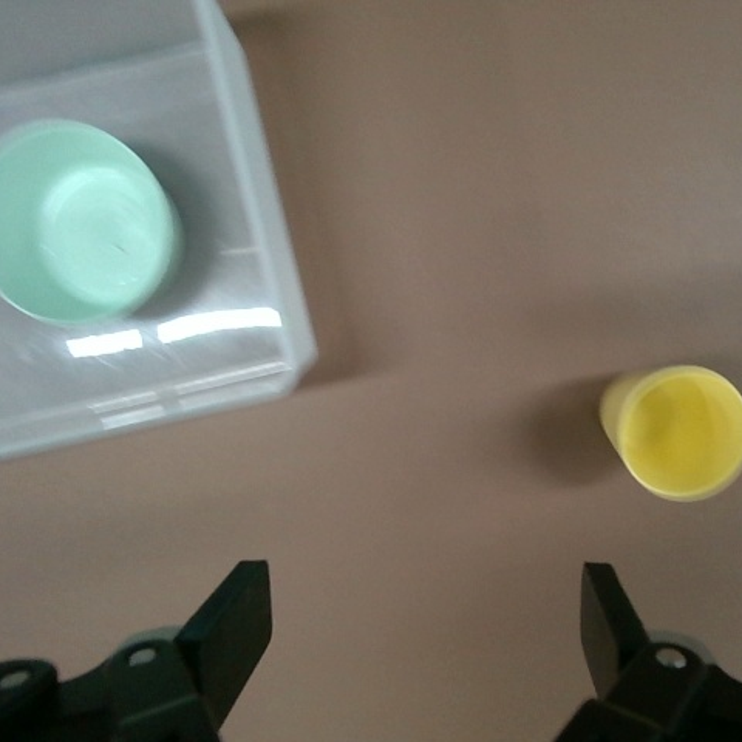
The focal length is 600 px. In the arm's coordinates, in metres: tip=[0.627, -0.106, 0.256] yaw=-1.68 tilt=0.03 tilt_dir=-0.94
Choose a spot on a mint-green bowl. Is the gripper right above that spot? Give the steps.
Mint-green bowl: at (74, 235)
Going straight down, the gripper lands at: (439, 442)
Gap right in the image: about -0.243 m
Gap up in the image: about 0.147 m
Image right, in the arm's axes = (cos(yaw), sin(yaw)) = (cos(-1.68), sin(-1.68)) = (-0.109, -0.994)
Image up, in the arm's axes = (-sin(yaw), cos(yaw)) = (0.994, -0.109)
Move = gap right * image right + gap up * image up = -0.243 * (-0.109, -0.994) + 0.147 * (0.994, -0.109) = (0.173, 0.226) m
Target = tip + move = (0.627, -0.106) + (0.173, 0.226) = (0.800, 0.120) m
Length of the move = sqrt(0.173^2 + 0.226^2) = 0.285 m
Lined up (within 0.02 m)? 0.285 >= 0.02, so no
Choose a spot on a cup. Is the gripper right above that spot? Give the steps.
Cup: at (676, 421)
Going straight down, the gripper lands at: (439, 442)
Gap right in the image: about 0.163 m
Gap up in the image: about 0.013 m
Image right, in the arm's axes = (cos(yaw), sin(yaw)) = (cos(-1.68), sin(-1.68)) = (-0.109, -0.994)
Image up, in the arm's axes = (-sin(yaw), cos(yaw)) = (0.994, -0.109)
Move = gap right * image right + gap up * image up = 0.163 * (-0.109, -0.994) + 0.013 * (0.994, -0.109) = (-0.005, -0.163) m
Target = tip + move = (0.627, -0.106) + (-0.005, -0.163) = (0.622, -0.269) m
Length of the move = sqrt((-0.005)^2 + (-0.163)^2) = 0.163 m
Lined up (within 0.02 m)? 0.163 >= 0.02, so no
